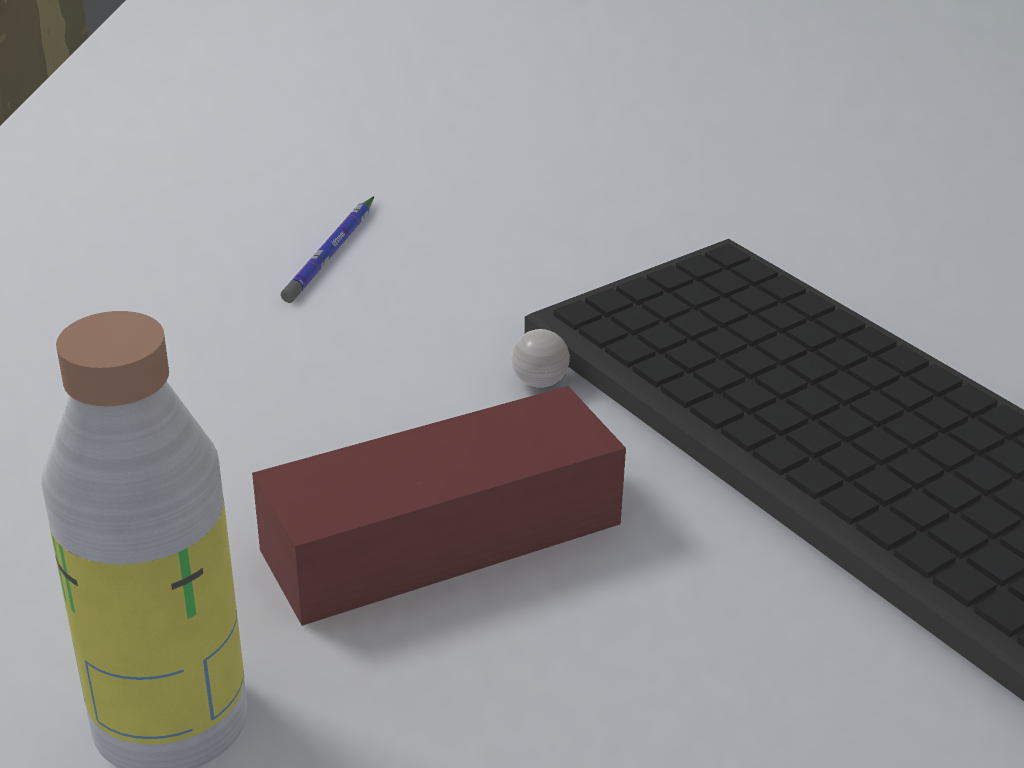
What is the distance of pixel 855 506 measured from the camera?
592 millimetres

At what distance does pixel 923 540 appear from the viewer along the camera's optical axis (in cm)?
57.6

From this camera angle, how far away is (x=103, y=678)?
477 mm

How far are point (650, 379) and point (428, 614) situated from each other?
0.162 m

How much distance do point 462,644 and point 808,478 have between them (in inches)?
6.20

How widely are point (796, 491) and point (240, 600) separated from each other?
0.220m

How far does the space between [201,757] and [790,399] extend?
29.2cm

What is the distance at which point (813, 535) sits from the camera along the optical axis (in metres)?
0.593

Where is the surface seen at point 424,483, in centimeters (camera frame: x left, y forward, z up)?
(3.2, 56.6, -3.7)

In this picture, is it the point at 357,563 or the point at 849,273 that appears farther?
the point at 849,273

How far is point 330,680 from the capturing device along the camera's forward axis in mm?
534

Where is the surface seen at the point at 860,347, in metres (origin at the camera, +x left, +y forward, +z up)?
(-0.157, 0.689, 0.016)

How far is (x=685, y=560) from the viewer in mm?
590

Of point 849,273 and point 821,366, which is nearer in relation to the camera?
point 821,366

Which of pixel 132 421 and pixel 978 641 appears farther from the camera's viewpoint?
pixel 978 641

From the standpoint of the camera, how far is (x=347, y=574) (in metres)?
0.554

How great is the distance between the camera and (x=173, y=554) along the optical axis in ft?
1.478
